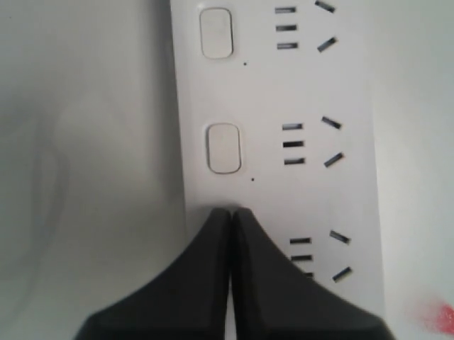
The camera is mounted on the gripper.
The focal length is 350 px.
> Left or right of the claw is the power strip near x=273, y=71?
right
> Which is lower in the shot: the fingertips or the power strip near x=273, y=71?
the fingertips
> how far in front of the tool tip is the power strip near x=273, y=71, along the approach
1.0 inches
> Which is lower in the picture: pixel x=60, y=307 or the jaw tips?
pixel x=60, y=307
